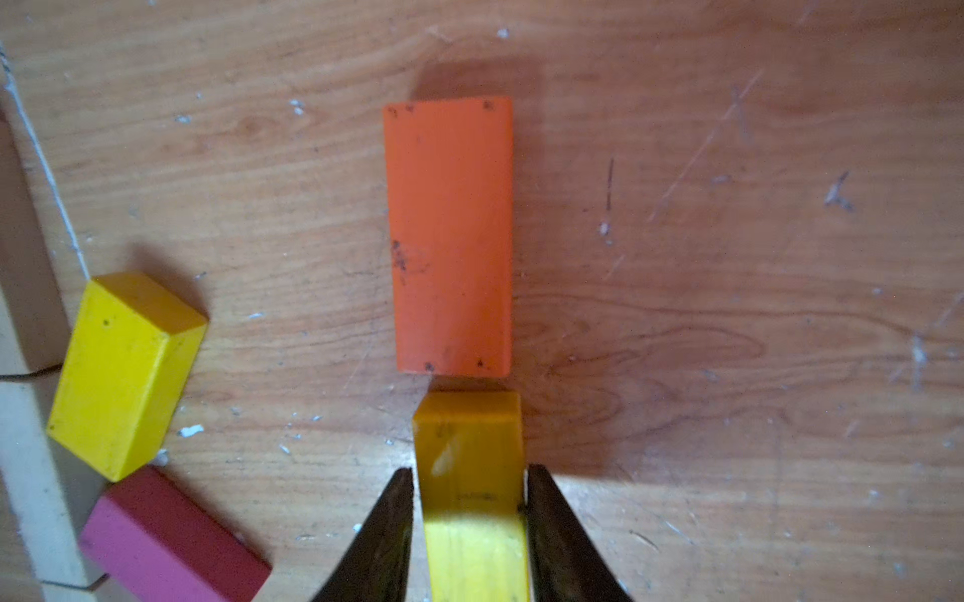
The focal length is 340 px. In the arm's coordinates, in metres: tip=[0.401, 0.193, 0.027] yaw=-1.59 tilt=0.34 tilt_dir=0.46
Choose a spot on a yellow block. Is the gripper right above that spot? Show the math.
Yellow block: at (138, 333)
Going straight down, the gripper lands at: (474, 485)
Gap right in the picture: about -0.100 m
Gap up in the picture: about 0.038 m
Picture right, in the arm's axes = (cos(yaw), sin(yaw)) = (cos(-1.59), sin(-1.59)) = (-0.019, -1.000)
Picture up, in the arm's axes = (-sin(yaw), cos(yaw)) = (1.000, -0.019)
Move = gap right * picture right + gap up * picture up = -0.100 * (-0.019, -1.000) + 0.038 * (1.000, -0.019) = (0.040, 0.099) m
Target = tip + move = (0.401, 0.193) + (0.040, 0.099) = (0.441, 0.292) m
Distance to move = sqrt(0.040^2 + 0.099^2) = 0.107 m
Lined up (within 0.02 m)? 0.107 >= 0.02, so no
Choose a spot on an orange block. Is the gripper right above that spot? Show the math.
Orange block: at (447, 139)
Going straight down, the gripper lands at: (474, 485)
Gap right in the picture: about -0.006 m
Gap up in the picture: about 0.085 m
Picture right, in the arm's axes = (cos(yaw), sin(yaw)) = (cos(-1.59), sin(-1.59)) = (-0.019, -1.000)
Picture up, in the arm's axes = (-sin(yaw), cos(yaw)) = (1.000, -0.019)
Move = gap right * picture right + gap up * picture up = -0.006 * (-0.019, -1.000) + 0.085 * (1.000, -0.019) = (0.085, 0.004) m
Target = tip + move = (0.401, 0.193) + (0.085, 0.004) = (0.486, 0.197) m
Distance to move = sqrt(0.085^2 + 0.004^2) = 0.085 m
Lined up (within 0.02 m)? 0.085 >= 0.02, so no
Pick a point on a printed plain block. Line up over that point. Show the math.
Printed plain block: at (152, 538)
Going straight down, the gripper lands at: (474, 485)
Gap right in the picture: about -0.109 m
Gap up in the picture: about -0.030 m
Picture right, in the arm's axes = (cos(yaw), sin(yaw)) = (cos(-1.59), sin(-1.59)) = (-0.019, -1.000)
Picture up, in the arm's axes = (-sin(yaw), cos(yaw)) = (1.000, -0.019)
Move = gap right * picture right + gap up * picture up = -0.109 * (-0.019, -1.000) + (-0.030) * (1.000, -0.019) = (-0.028, 0.110) m
Target = tip + move = (0.401, 0.193) + (-0.028, 0.110) = (0.373, 0.303) m
Distance to move = sqrt((-0.028)^2 + 0.110^2) = 0.114 m
Lined up to begin with (within 0.02 m)? 0.114 >= 0.02, so no
